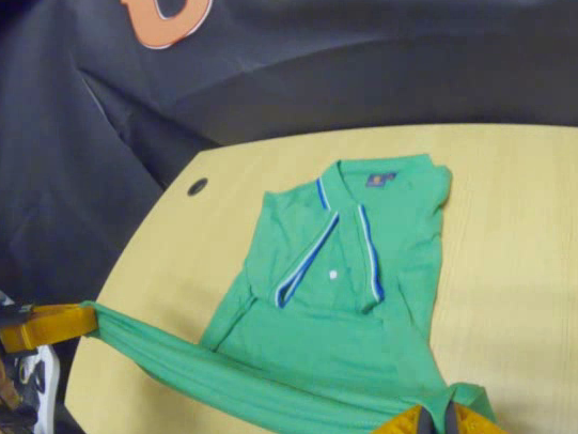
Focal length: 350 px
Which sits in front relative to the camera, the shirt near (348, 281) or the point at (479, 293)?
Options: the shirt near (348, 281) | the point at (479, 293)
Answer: the point at (479, 293)
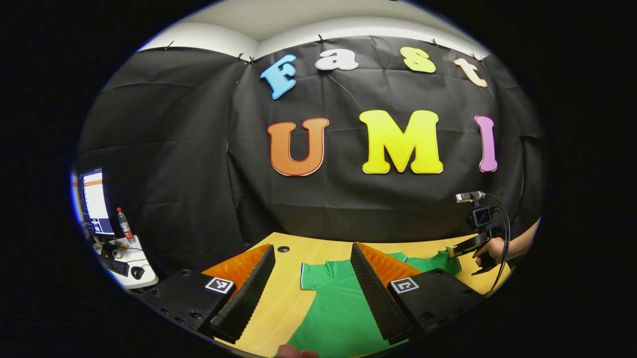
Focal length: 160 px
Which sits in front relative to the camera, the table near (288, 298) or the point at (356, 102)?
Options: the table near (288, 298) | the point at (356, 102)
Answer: the table near (288, 298)
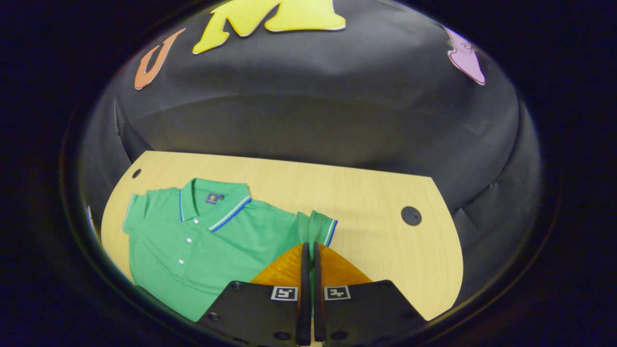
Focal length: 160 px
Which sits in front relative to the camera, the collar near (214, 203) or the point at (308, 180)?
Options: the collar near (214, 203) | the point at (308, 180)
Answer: the collar near (214, 203)
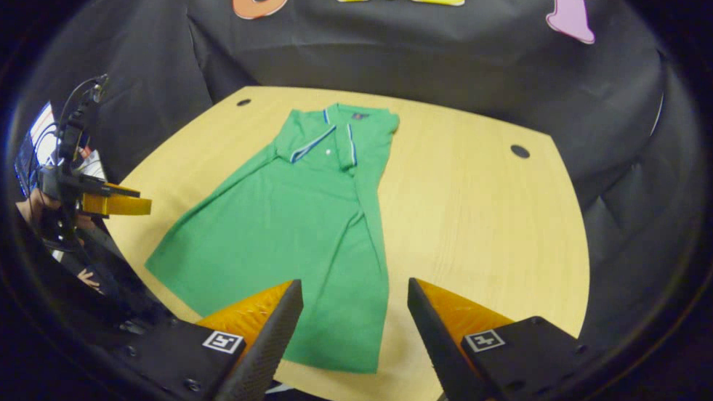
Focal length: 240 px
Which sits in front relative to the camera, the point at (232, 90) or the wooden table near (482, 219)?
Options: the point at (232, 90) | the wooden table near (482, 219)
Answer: the wooden table near (482, 219)
